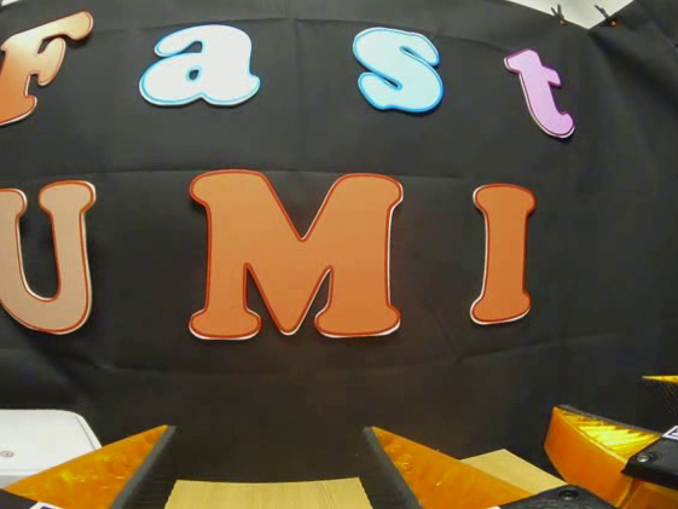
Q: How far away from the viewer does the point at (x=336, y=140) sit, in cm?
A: 68.7 centimeters
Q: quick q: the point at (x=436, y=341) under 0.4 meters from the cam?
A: nope
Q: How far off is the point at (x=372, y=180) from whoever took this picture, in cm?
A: 69.3 centimeters
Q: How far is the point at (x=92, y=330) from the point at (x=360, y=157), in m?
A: 0.618 meters
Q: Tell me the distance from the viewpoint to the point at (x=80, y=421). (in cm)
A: 44.3 centimeters
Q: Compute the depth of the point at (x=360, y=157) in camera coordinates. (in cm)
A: 69.5 centimeters
